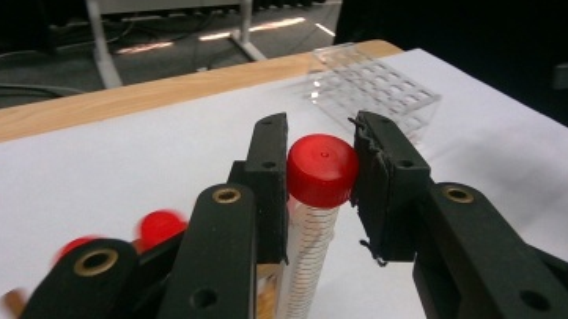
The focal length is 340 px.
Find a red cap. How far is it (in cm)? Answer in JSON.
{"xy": [323, 164], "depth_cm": 8.9}
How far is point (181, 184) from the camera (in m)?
0.339
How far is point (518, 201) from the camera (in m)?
0.386
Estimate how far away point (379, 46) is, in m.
0.735
